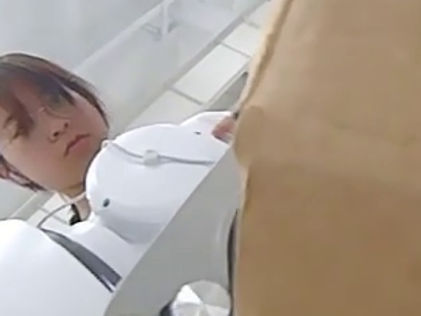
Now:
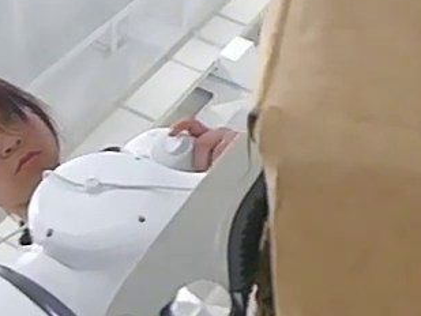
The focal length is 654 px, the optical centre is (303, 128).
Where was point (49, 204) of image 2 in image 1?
[107, 175]
